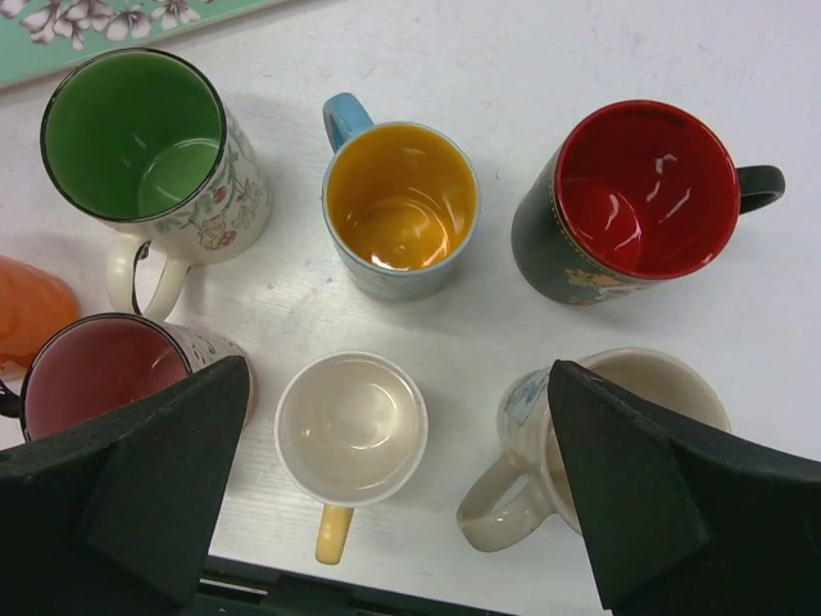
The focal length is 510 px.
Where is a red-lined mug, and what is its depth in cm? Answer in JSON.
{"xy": [647, 194], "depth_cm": 34.7}
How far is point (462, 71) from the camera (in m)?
0.400
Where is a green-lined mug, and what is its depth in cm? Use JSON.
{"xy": [128, 128], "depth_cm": 32.2}
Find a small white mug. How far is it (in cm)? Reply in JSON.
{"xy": [350, 427], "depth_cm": 35.7}
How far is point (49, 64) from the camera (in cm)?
38.8
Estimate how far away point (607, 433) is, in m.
0.106
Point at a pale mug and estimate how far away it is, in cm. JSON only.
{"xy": [665, 377], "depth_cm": 24.7}
